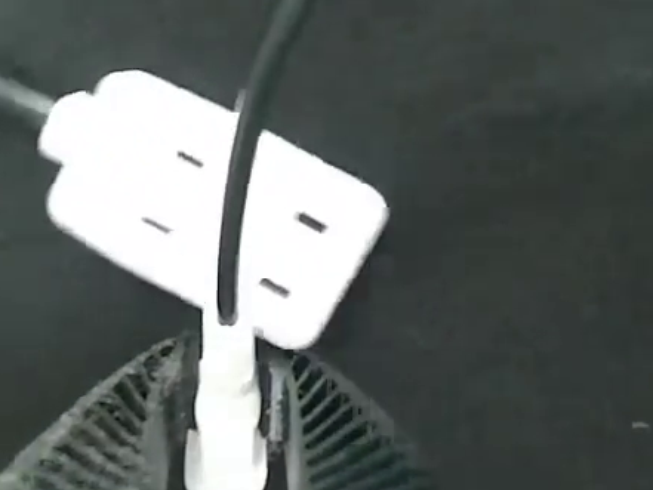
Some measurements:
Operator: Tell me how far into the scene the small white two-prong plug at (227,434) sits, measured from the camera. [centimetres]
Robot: The depth is 12.1 centimetres.
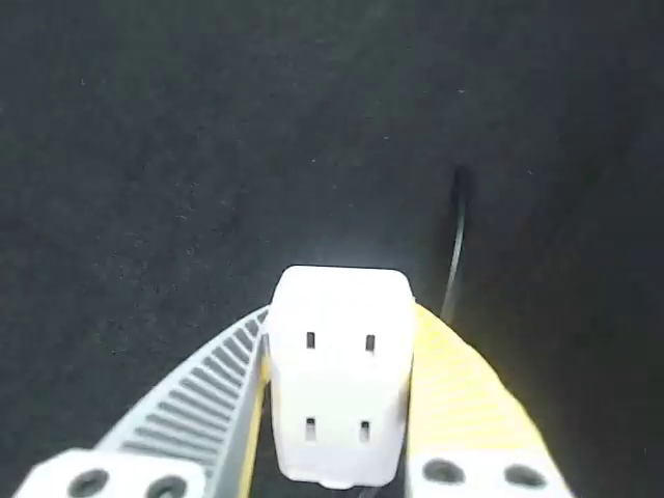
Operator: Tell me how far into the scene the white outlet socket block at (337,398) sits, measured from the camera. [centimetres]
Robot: The depth is 11.0 centimetres.
